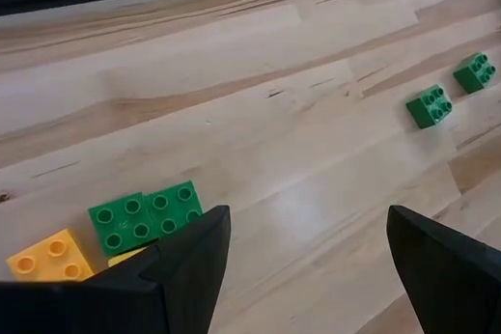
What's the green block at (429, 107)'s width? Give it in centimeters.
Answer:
3.8 centimeters
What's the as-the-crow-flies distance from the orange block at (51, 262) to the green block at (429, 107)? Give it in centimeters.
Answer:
32.8 centimeters
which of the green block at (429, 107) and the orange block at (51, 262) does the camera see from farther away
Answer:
the green block
